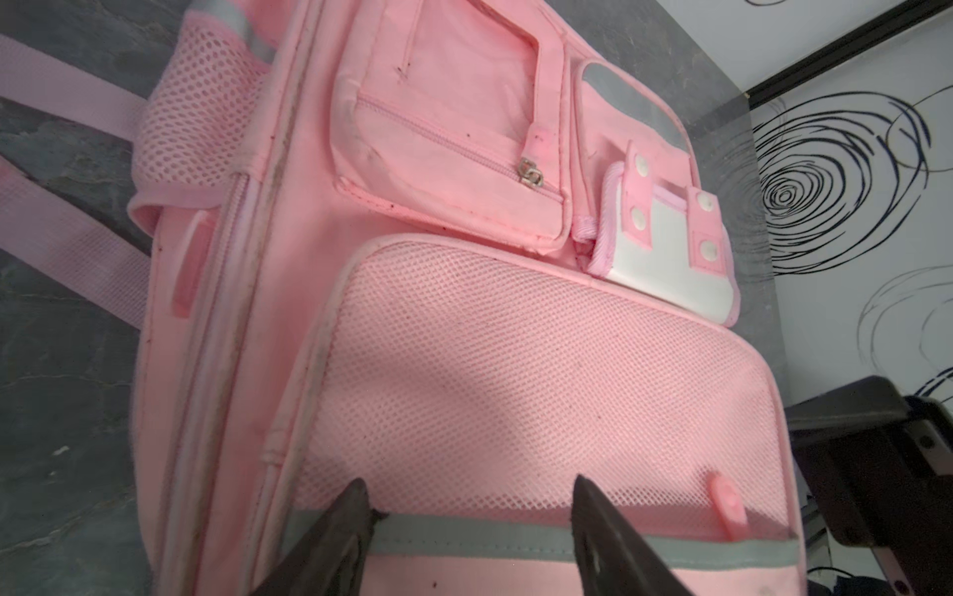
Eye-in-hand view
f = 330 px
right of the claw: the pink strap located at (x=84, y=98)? No
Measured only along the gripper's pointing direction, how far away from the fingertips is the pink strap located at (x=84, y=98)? 4.4 in
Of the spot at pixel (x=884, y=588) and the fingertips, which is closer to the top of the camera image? The fingertips
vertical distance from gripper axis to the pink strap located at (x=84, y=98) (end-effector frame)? 3.9 in up
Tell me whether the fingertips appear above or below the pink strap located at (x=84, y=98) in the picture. Below
